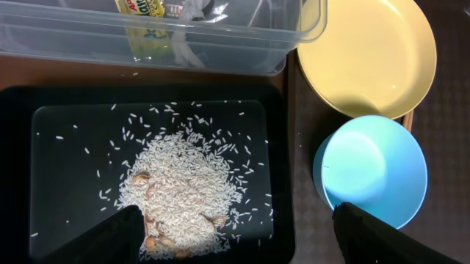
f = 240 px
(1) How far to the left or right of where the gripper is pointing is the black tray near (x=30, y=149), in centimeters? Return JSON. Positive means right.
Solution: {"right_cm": -20.9}
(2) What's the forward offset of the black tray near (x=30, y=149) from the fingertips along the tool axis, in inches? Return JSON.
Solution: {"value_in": 5.4}
